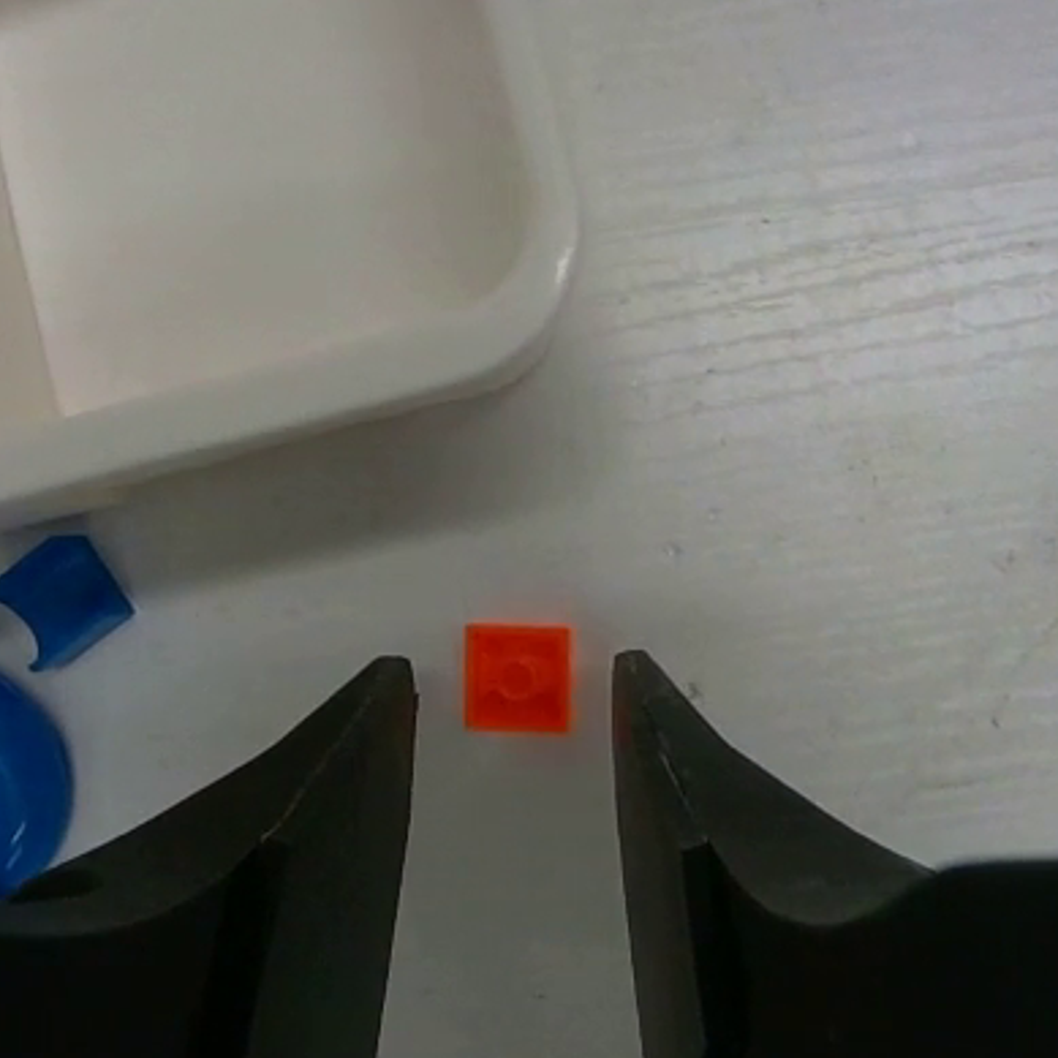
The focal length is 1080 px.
I'm wondering how far the small red lego brick at (518, 664) is from the white three-compartment tray at (88, 183). 10.2cm
open gripper how much for the small red lego brick at (518, 664)? 1.6cm
